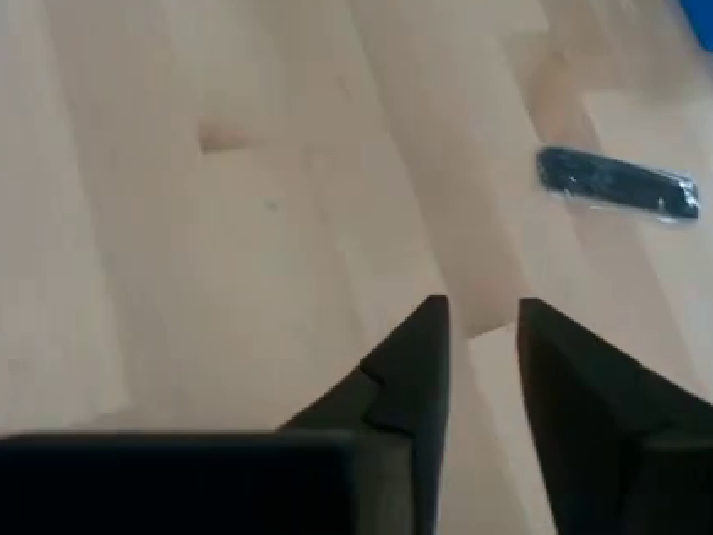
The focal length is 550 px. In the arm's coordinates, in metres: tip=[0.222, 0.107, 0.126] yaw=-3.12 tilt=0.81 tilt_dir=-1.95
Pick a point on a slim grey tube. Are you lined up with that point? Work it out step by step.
Slim grey tube: pixel (615, 183)
Spot straight below the gripper: (333, 385)
Error right in the image ≈ 0.169 m
Error up in the image ≈ 0.128 m
Image right, in the arm's axes = (cos(yaw), sin(yaw)) = (cos(-3.12), sin(-3.12)) = (-1.000, -0.022)
Image up, in the arm's axes = (-sin(yaw), cos(yaw)) = (0.022, -1.000)
Move = error right × image right + error up × image up = 0.169 × (-1.000, -0.022) + 0.128 × (0.022, -1.000) = (-0.166, -0.132) m
New position = tip + move = (0.222, 0.107) + (-0.166, -0.132) = (0.056, -0.025) m
Distance to move = √((-0.166)² + (-0.132)²) = 0.212 m
Lined up (within 0.02 m)? 0.212 ≥ 0.02, so no
